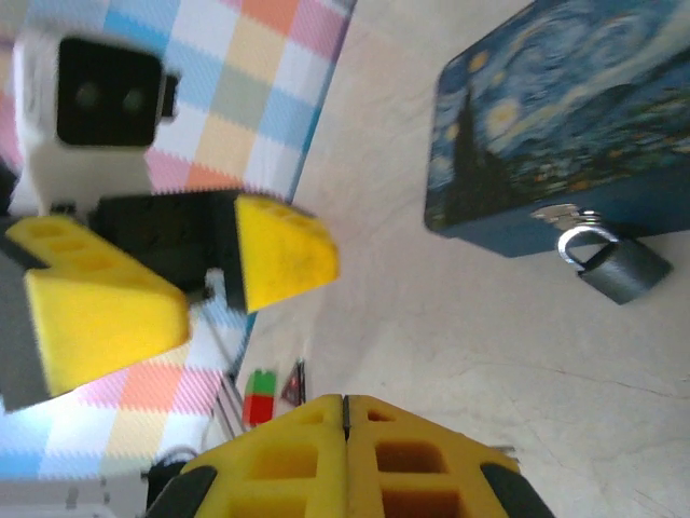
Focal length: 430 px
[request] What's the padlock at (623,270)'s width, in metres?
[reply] I'd say 0.029 metres.
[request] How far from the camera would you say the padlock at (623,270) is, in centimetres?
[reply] That's 21.3 centimetres.
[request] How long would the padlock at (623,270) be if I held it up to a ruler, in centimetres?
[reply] It comes to about 5.0 centimetres.
